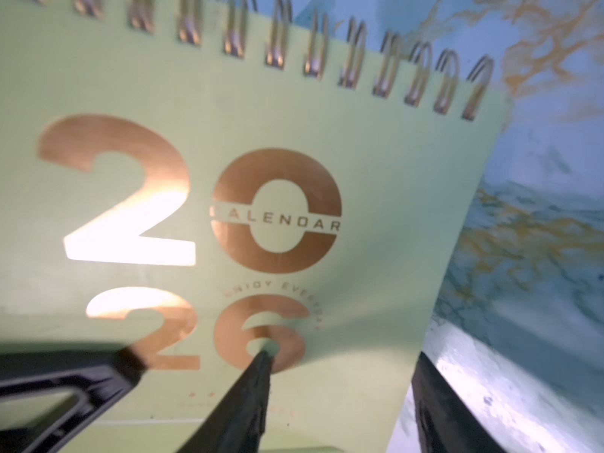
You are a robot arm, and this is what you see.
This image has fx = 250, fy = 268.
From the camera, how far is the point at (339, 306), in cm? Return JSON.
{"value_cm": 8.9}
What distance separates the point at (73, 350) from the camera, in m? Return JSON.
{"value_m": 0.096}
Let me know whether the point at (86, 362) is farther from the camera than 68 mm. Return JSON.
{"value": true}
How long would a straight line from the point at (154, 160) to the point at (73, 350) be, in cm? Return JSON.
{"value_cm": 7.4}
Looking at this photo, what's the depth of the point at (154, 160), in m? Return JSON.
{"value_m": 0.066}
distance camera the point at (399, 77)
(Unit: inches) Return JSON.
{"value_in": 2.4}
